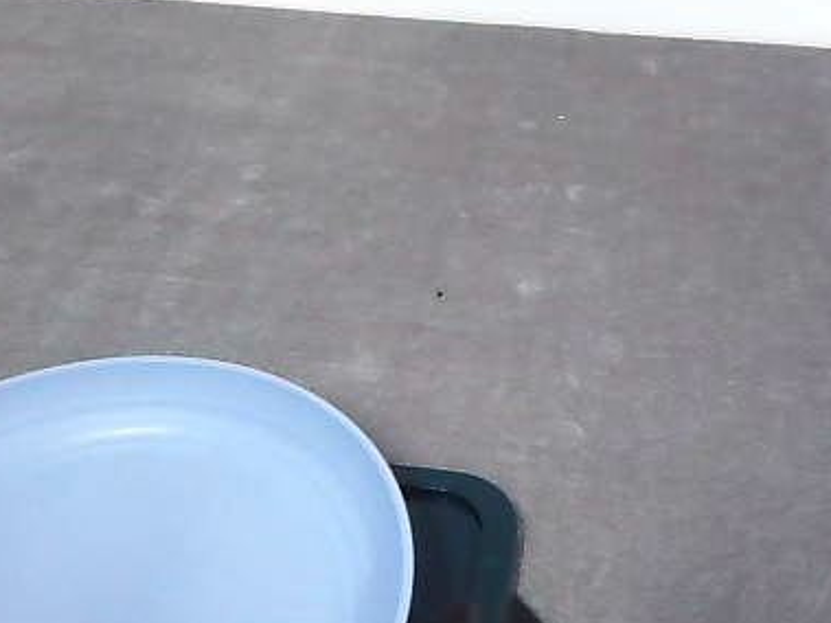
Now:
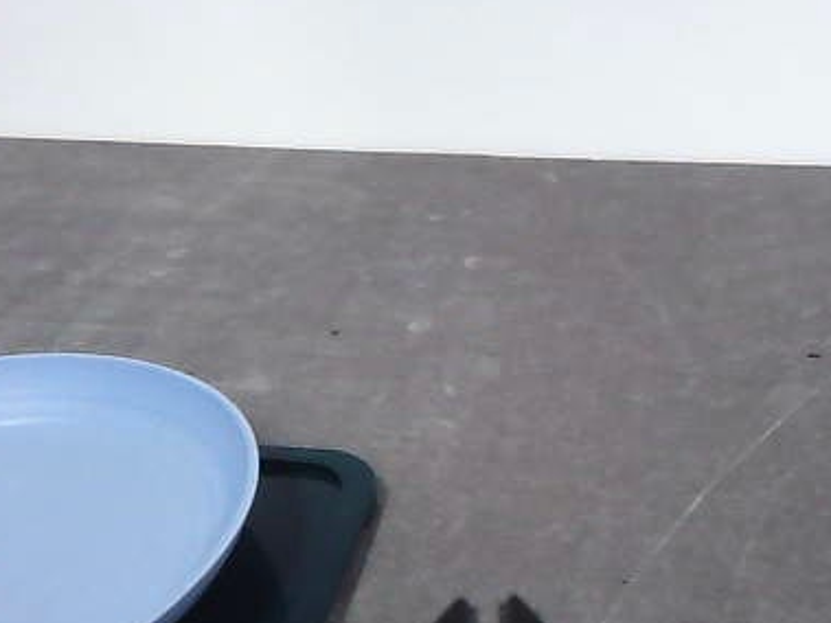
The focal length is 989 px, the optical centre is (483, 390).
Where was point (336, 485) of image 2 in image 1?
[475, 521]
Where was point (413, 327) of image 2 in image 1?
[523, 289]
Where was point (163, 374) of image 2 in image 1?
[286, 390]
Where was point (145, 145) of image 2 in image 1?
[193, 6]
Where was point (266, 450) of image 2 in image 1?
[394, 470]
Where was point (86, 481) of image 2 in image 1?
[215, 513]
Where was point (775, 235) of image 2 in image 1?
out of view
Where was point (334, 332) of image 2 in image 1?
[439, 293]
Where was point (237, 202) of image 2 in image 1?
[308, 97]
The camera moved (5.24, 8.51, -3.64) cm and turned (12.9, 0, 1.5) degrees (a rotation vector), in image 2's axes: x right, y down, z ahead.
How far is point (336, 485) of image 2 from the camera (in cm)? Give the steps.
In image 1: (475, 521)
Lens distortion: small
With the camera's turn undone = (475, 521) rotated by (-12.9, 0, -1.5) degrees = (481, 759)
Shift in y = 759 - 485 = 274 px
Pixels from centre = 759 - 390 = 369 px
Depth = (focal length * move down - pixels from centre * move ahead) / shift = (989 * 8.51 - 369 * (-3.64)) / 274 = (8416.39 - (-1343.16)) / 274 = 9759.55 / 274 = 35.6 cm
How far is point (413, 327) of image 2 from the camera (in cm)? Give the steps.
In image 1: (523, 289)
Lens distortion: small
With the camera's turn undone = (523, 289) rotated by (-12.9, 0, -1.5) degrees = (523, 512)
Shift in y = 512 - 327 = 185 px
Pixels from centre = 512 - 390 = 122 px
Depth = (focal length * move down - pixels from centre * move ahead) / shift = (989 * 8.51 - 122 * (-3.64)) / 185 = (8416.39 - (-444.08)) / 185 = 8860.47 / 185 = 47.9 cm
